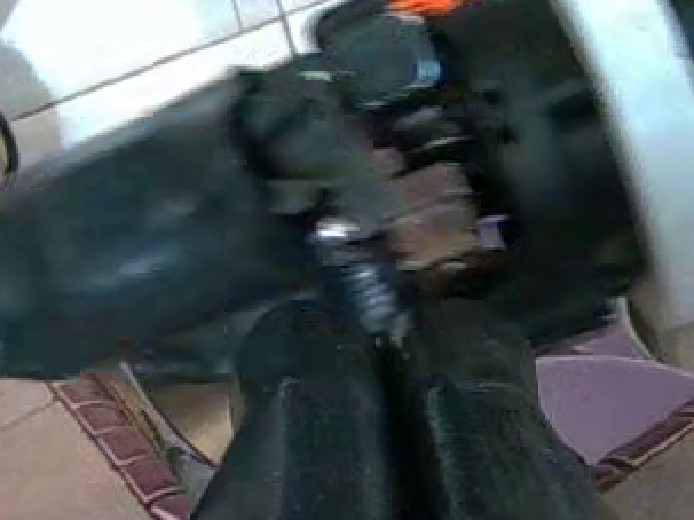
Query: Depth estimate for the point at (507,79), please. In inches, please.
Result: The camera sees the point at (507,79) at a depth of 4.6 in.
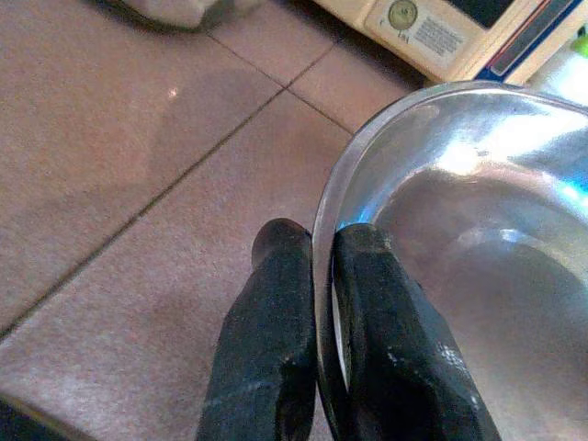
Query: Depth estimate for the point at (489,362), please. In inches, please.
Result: The camera sees the point at (489,362) at a depth of 4.7 in.
